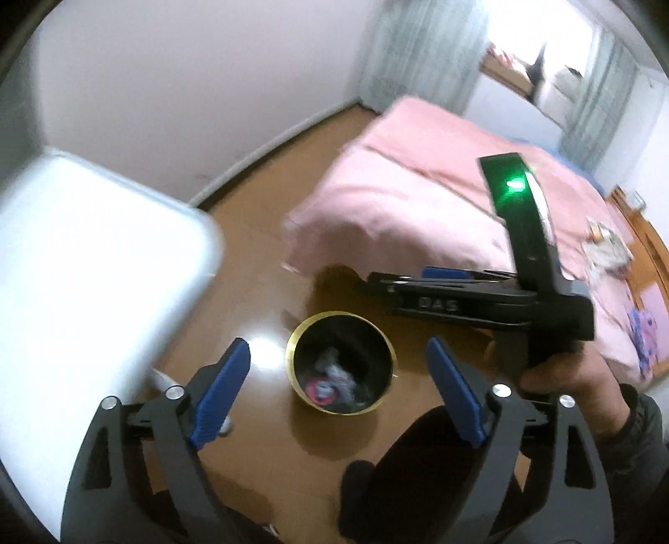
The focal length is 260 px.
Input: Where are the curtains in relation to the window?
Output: The curtains hang on either side of the window.
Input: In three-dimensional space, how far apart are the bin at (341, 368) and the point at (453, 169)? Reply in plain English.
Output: approx 82.4 cm
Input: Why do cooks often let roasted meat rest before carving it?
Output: Resting helps the meat hold on to its juices when it is cut.
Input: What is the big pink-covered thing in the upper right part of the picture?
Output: A bed
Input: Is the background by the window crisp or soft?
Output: Soft and a bit blurry
